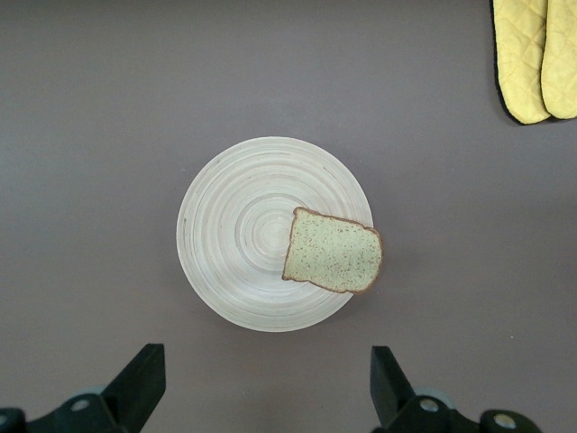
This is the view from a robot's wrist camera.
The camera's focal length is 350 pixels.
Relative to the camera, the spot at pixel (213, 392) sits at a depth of 59.4 centimeters.
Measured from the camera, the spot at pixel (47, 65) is 54.3 centimeters away.
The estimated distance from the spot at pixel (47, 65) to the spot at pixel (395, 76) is 54.3 centimeters.
